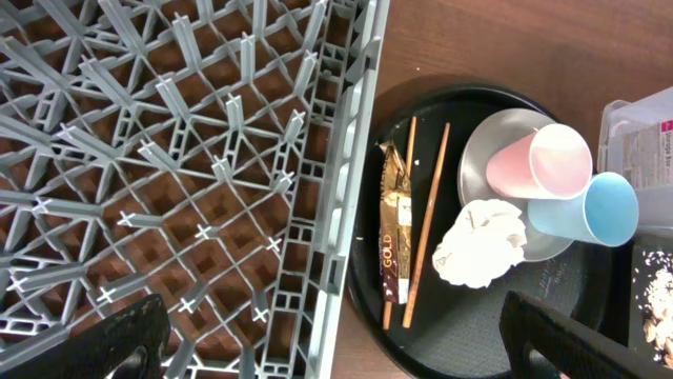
If a spotlight crossed the photo starting at the right edge, would it light the white tissue after or before lighting the centre? -> before
If we cropped this photo down to only its right half, would the white tissue still be in it? -> yes
For the part of the plate at (x=510, y=124) to be deleted by the crop, which half of the frame should be trimmed off, right or left? -> right
